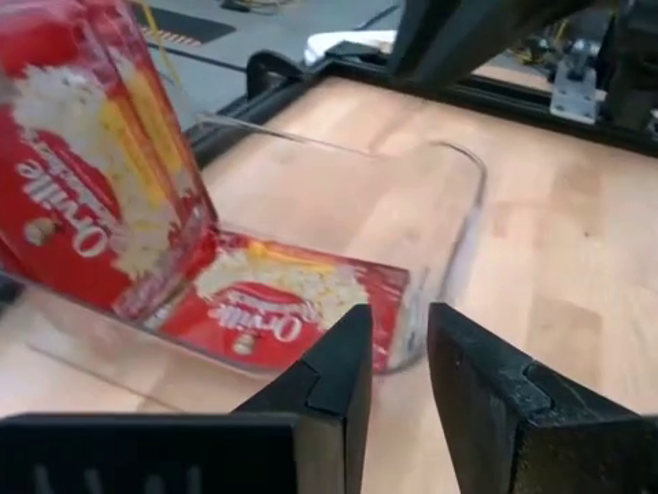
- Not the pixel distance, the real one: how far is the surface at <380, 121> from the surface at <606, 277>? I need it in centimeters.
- Around 28.5 cm.
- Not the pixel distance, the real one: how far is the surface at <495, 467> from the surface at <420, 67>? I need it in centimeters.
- Around 13.0 cm.
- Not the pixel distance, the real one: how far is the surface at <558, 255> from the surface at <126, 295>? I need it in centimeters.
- Around 30.9 cm.
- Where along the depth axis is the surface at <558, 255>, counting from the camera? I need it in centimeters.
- Around 34.2 cm.
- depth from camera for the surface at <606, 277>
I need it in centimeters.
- Around 32.5 cm.
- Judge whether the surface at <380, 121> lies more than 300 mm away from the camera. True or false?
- True.
